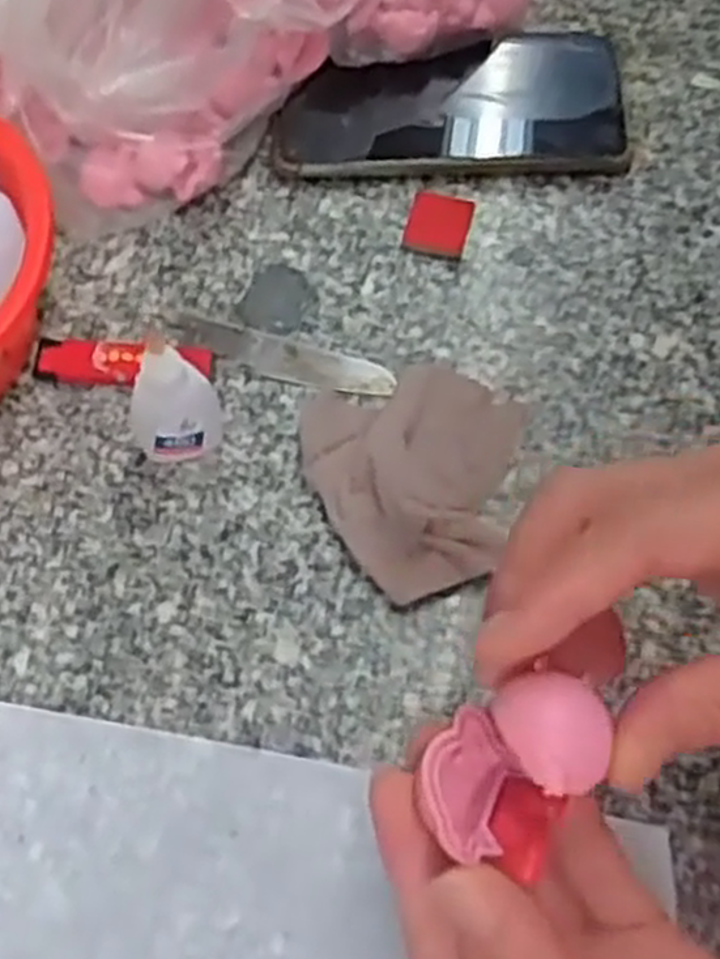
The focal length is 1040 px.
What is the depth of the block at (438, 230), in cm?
46.8
